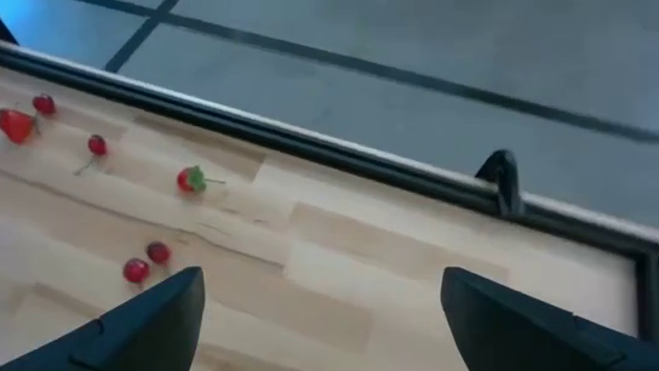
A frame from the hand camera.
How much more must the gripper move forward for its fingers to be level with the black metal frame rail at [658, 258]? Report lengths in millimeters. 241 mm more.
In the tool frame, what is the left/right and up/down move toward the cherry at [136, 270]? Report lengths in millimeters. The in-plane displacement from the gripper axis to the cherry at [136, 270] amounts to 163 mm to the left and 123 mm down.
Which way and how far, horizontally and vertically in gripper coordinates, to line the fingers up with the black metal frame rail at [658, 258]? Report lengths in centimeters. You'd move 33.5 cm to the right and 11.5 cm down.
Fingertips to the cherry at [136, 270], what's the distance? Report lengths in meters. 0.309 m away.
